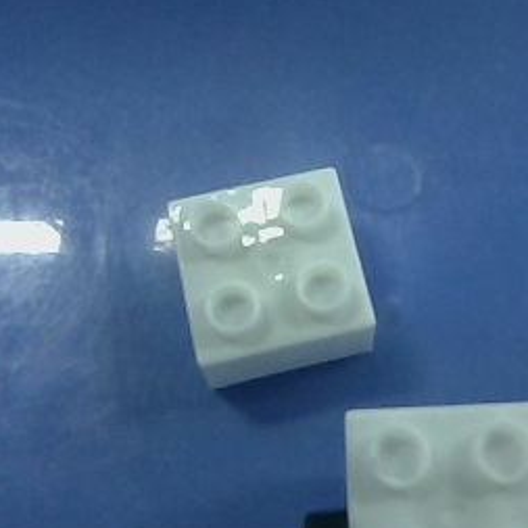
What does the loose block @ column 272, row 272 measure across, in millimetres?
Maybe 32 millimetres.
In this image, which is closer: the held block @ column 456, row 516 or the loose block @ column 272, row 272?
the held block
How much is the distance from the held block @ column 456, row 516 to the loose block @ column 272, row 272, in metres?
approx 0.055 metres
